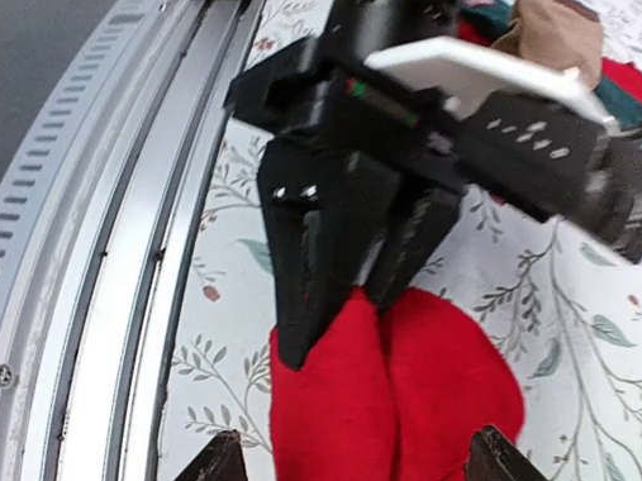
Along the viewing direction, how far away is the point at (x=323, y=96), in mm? It's roughly 118 millimeters from the lens.
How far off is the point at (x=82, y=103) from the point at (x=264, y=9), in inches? Somewhere around 6.1 inches.
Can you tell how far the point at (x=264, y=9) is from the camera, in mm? Its depth is about 300 millimeters.
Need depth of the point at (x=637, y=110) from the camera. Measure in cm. Estimated at 25.9 centimeters.
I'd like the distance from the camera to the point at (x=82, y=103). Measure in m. Its depth is about 0.237 meters.
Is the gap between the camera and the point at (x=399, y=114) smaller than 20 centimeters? Yes
